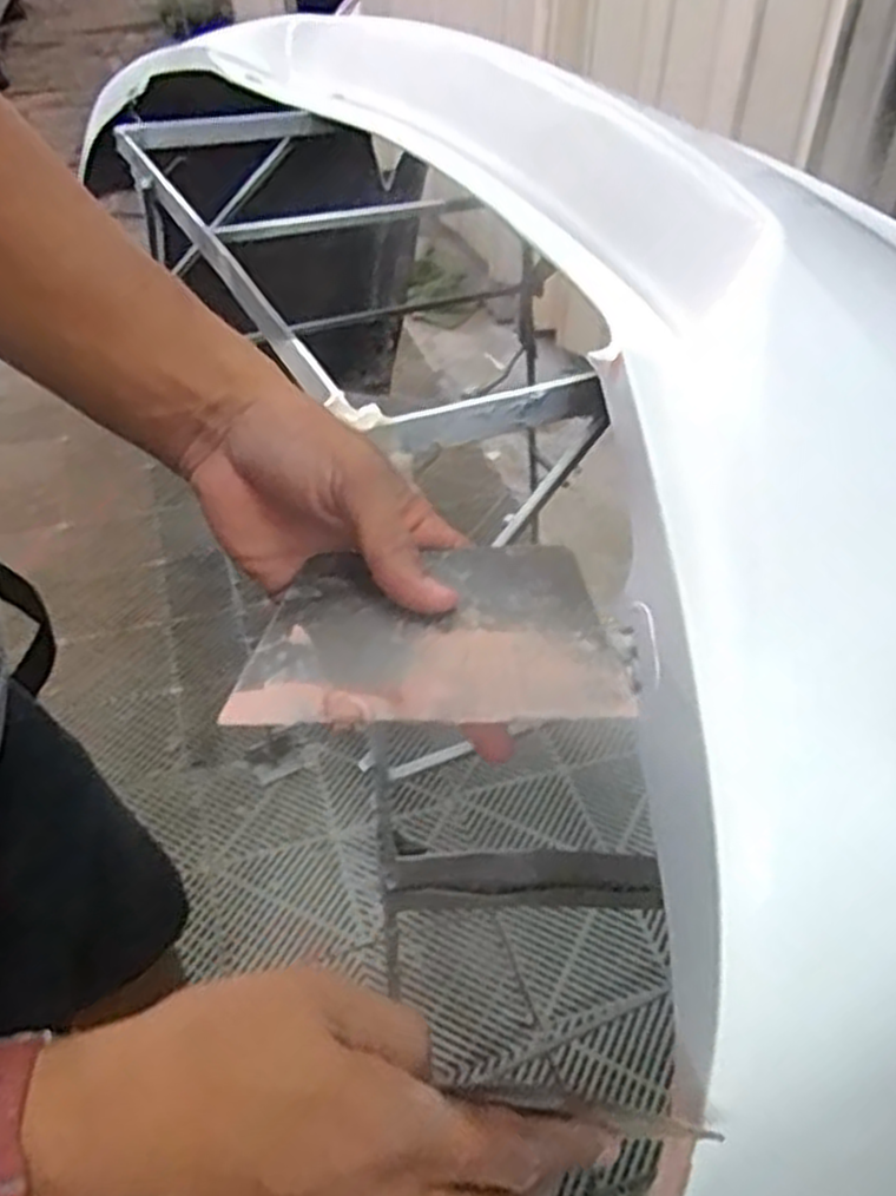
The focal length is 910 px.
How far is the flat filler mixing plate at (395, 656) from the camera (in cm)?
35.9
